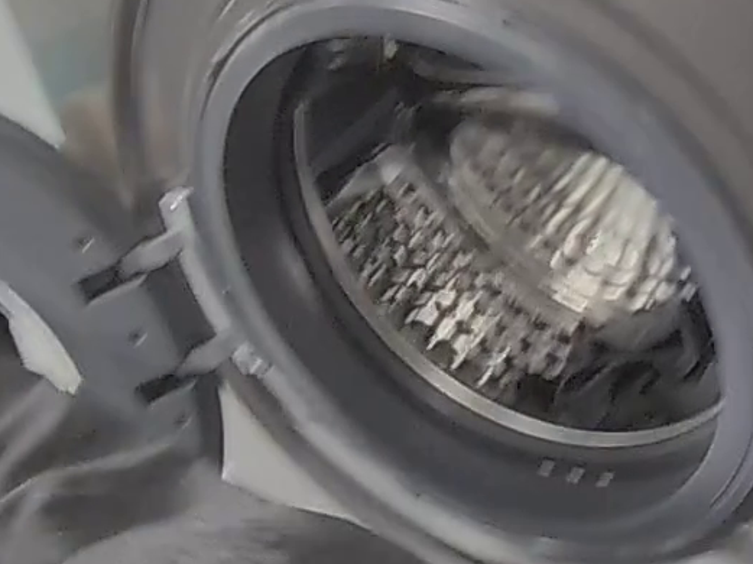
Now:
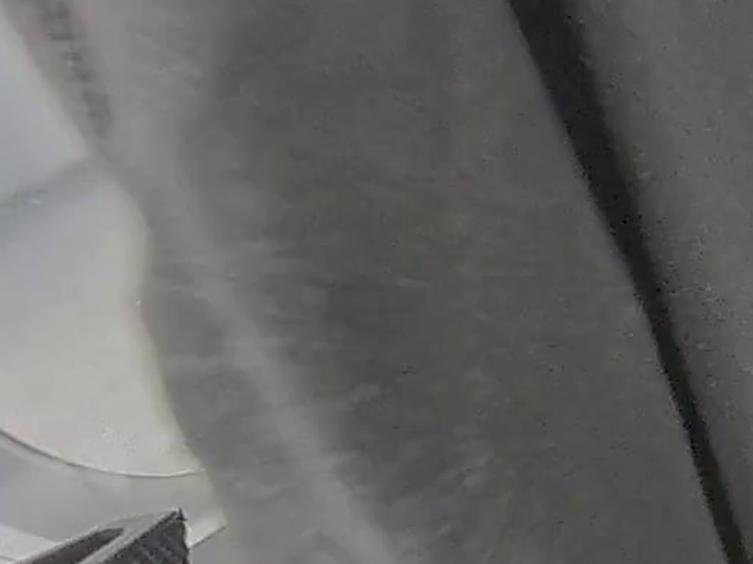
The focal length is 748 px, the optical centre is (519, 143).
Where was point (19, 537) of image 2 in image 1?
out of view
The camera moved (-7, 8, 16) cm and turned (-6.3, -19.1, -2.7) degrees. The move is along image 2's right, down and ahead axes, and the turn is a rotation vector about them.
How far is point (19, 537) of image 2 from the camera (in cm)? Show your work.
Match in image 1: out of view, so can't triangulate
Depth by eye ≈ 35.2 cm
